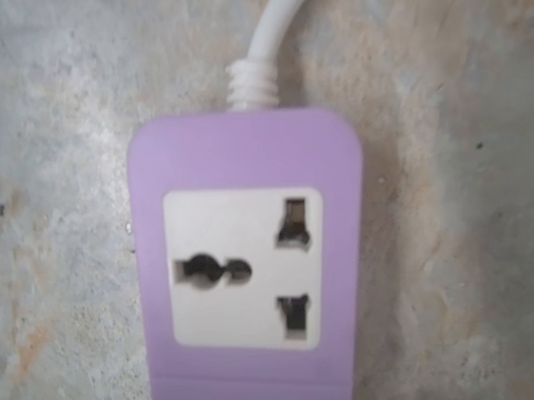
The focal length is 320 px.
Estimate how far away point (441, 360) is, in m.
0.107
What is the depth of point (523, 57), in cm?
8.9
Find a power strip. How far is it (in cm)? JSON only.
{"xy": [246, 185], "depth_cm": 7.0}
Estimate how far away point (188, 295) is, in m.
0.073
